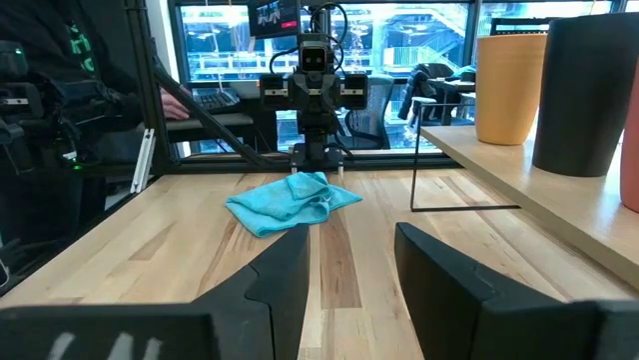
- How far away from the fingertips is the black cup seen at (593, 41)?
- Distance is 10.9 in.
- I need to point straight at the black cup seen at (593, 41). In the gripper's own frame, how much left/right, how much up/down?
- It's 7.9 in to the right and 2.8 in up in the gripper's frame.
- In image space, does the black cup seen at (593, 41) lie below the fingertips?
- No.
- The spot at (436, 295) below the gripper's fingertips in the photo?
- Yes.
